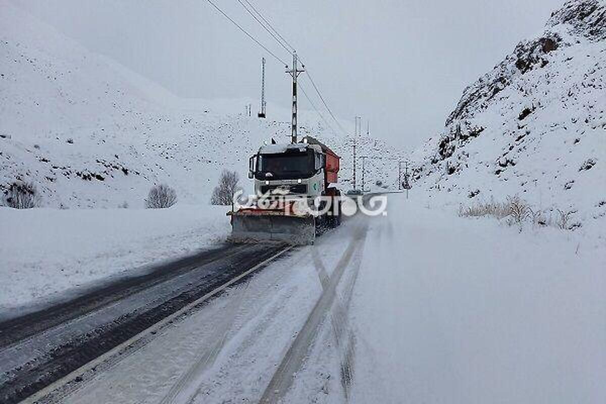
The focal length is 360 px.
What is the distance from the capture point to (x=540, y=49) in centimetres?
3039

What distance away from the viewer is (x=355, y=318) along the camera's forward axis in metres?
4.34

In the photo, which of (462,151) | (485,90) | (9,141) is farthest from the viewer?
(485,90)

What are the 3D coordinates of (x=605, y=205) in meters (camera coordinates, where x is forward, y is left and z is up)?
(10.45, -8.83, -0.11)

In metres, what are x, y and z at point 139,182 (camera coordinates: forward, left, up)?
(28.97, 13.25, 1.61)

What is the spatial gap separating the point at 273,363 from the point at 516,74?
38218mm

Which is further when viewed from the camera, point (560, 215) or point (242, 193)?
point (242, 193)

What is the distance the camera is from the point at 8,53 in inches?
2254

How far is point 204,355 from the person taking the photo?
3412 mm

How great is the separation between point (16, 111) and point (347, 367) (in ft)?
172

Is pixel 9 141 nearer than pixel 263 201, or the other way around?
pixel 263 201

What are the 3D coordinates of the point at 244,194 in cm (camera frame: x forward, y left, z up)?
(3250, 534, 66)

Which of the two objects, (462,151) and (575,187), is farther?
(462,151)

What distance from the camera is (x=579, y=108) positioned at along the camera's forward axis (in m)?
17.6

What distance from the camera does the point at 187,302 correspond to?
4980 millimetres

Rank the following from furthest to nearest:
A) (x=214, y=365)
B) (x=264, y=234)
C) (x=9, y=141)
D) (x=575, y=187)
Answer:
(x=9, y=141) → (x=575, y=187) → (x=264, y=234) → (x=214, y=365)

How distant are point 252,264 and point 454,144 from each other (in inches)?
1298

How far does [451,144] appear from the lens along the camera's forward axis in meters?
36.6

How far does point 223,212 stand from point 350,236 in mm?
7059

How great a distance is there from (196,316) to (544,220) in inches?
369

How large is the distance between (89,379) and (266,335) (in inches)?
64.8

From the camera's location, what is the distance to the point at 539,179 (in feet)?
52.3

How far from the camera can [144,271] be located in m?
6.82
